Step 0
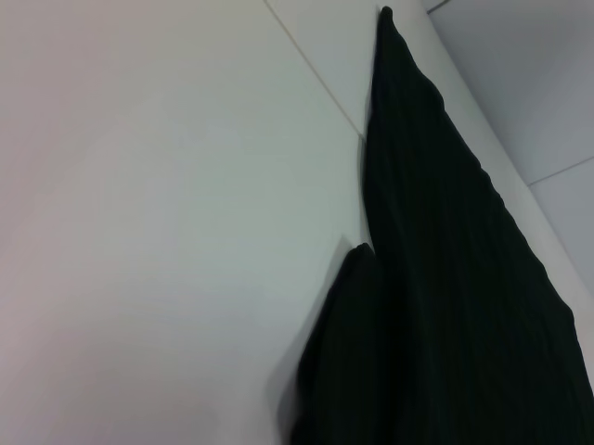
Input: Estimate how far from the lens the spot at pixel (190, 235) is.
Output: 19.9 cm.
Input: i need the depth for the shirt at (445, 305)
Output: 38.6 cm.
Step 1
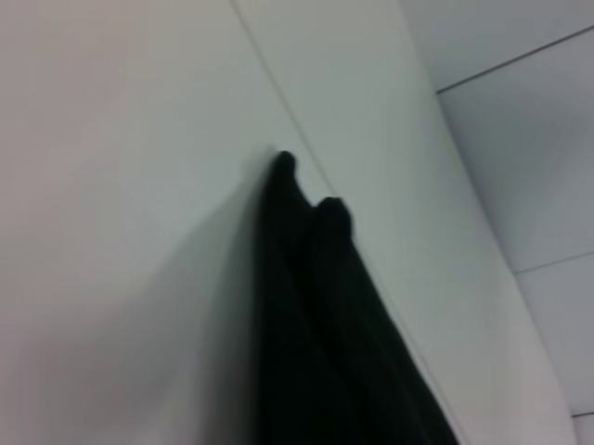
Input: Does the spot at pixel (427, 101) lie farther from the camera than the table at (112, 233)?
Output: Yes.
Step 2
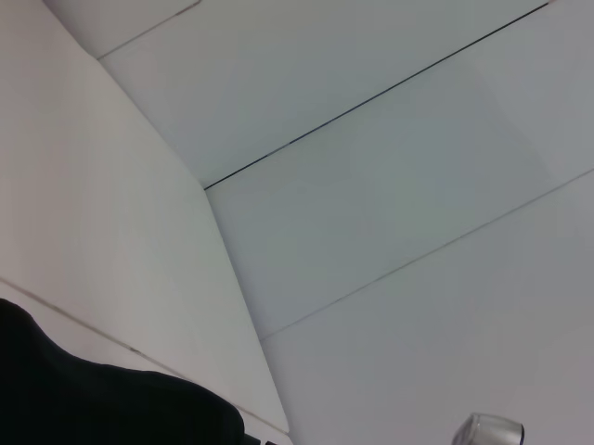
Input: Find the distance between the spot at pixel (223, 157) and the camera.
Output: 117.8 cm.
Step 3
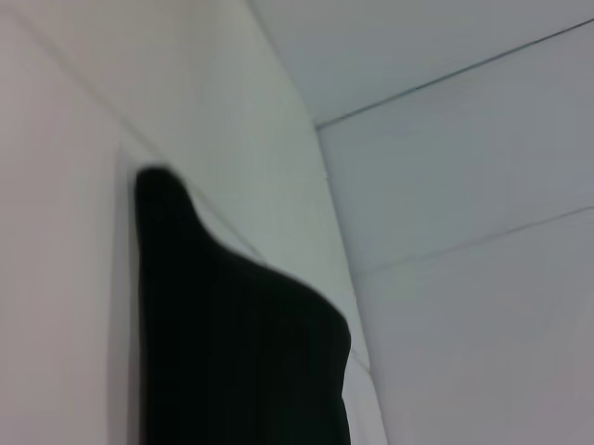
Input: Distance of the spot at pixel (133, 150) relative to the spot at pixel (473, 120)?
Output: 85.2 cm.
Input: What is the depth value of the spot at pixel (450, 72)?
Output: 115.0 cm.
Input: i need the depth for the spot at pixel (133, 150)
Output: 38.7 cm.
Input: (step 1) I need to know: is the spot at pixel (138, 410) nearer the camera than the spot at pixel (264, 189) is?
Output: Yes.
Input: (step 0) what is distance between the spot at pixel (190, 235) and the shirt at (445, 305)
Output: 23.9 cm.
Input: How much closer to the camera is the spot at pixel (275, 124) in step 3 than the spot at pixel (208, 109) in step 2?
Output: 22.2 cm.
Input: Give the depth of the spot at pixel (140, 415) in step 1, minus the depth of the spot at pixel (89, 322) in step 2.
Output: -30.7 cm.
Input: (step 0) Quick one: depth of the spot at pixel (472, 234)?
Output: 52.7 cm.
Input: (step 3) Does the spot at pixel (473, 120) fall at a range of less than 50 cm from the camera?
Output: No.
